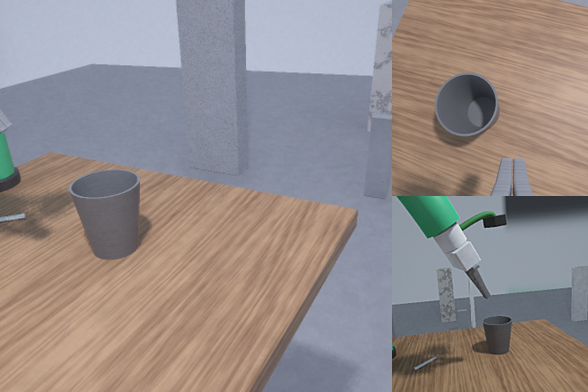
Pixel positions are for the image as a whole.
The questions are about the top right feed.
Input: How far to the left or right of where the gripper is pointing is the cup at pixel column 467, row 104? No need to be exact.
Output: left by 84 millimeters
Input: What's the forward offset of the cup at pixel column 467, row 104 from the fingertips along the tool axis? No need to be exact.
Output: approx. 193 millimeters
